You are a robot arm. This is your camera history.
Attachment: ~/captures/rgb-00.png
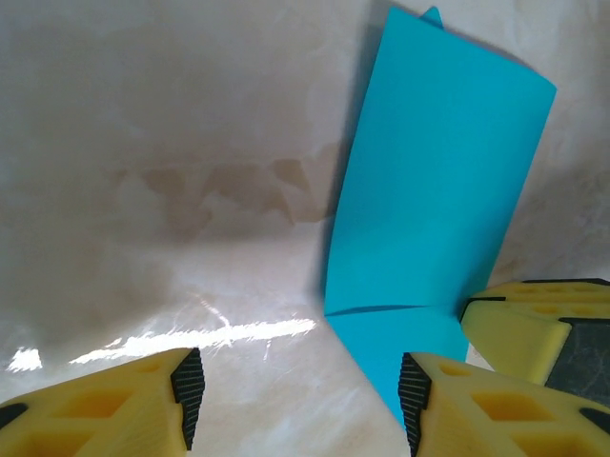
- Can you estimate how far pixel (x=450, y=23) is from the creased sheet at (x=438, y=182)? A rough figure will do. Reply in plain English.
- Around 0.06 meters, point to point.
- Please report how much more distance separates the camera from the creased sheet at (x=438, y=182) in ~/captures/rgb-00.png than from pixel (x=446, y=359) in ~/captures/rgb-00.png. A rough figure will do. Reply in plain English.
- 0.06 meters behind.
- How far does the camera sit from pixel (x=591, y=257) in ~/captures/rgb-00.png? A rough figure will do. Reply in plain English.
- Roughly 0.22 meters from the viewpoint.
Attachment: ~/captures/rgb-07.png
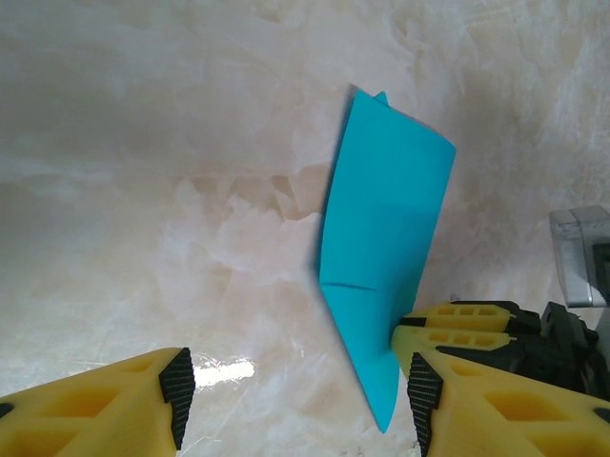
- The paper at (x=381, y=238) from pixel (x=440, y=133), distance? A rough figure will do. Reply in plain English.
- They're about 0.08 meters apart.
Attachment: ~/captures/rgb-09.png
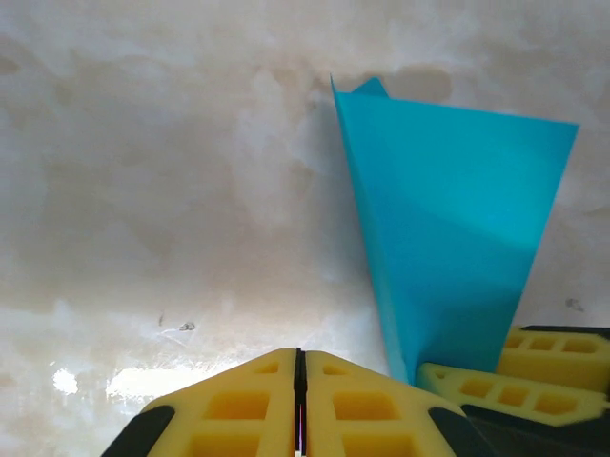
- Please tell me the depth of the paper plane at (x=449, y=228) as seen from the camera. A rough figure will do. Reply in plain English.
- Approximately 0.14 meters.
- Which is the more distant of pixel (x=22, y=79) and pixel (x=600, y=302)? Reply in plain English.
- That would be pixel (x=600, y=302).
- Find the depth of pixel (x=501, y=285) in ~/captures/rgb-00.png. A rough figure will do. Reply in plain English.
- I'd say 0.18 meters.
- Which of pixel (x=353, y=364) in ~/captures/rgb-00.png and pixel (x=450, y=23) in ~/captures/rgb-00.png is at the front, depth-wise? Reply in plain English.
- It looks like pixel (x=450, y=23) in ~/captures/rgb-00.png is nearer.
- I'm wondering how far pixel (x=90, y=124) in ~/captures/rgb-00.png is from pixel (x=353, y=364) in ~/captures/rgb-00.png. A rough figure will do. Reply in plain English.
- It comes to 0.12 meters.
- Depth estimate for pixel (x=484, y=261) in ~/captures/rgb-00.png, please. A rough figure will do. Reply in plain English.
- It's roughly 0.17 meters from the lens.
